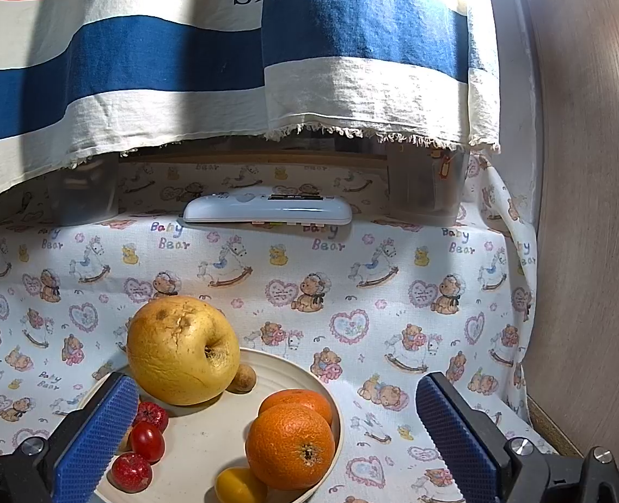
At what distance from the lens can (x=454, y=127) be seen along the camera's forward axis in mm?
219

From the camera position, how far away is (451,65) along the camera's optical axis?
20.5 centimetres

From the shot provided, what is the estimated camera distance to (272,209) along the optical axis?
0.263m

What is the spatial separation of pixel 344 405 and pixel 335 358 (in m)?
0.047

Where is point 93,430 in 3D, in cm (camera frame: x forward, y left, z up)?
(6.4, 5.5, -4.6)

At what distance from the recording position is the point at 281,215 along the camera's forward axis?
0.263m

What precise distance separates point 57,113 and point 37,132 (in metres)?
0.028

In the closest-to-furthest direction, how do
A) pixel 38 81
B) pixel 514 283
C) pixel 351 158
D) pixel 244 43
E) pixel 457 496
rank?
pixel 457 496, pixel 38 81, pixel 244 43, pixel 514 283, pixel 351 158

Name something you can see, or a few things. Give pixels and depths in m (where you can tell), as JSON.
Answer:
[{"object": "large yellow pomelo", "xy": [183, 349], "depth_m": 0.207}, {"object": "small yellow fruit", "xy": [240, 489], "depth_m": 0.142}, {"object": "wooden panel", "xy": [616, 183]}, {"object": "small brown fruit", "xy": [244, 377], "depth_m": 0.262}]

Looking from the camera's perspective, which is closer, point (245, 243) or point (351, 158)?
point (245, 243)

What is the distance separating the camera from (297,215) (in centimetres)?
26.3

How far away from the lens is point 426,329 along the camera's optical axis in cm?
29.0

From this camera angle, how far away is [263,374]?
0.919ft

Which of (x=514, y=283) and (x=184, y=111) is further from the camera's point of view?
(x=514, y=283)

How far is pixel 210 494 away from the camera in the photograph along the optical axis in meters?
0.157

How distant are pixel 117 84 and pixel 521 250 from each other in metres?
0.372

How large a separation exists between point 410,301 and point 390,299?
19mm

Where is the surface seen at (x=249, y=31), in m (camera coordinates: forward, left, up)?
(0.272, 0.053, 0.217)
